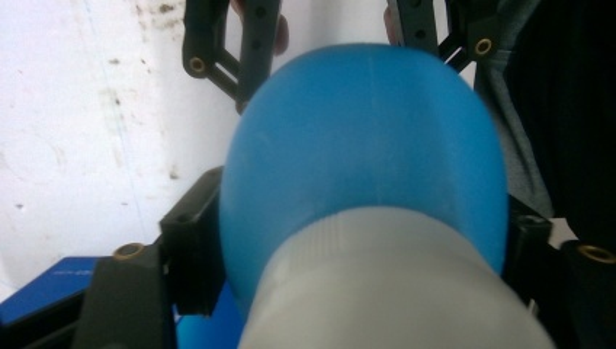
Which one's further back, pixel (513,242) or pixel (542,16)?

pixel (542,16)

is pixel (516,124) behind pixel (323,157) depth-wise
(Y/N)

Y

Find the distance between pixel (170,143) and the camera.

27.4 cm

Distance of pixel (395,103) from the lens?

7.9 cm

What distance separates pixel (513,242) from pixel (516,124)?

32.3 cm

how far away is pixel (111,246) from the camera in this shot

31.0 cm

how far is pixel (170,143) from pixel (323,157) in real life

23.3 cm

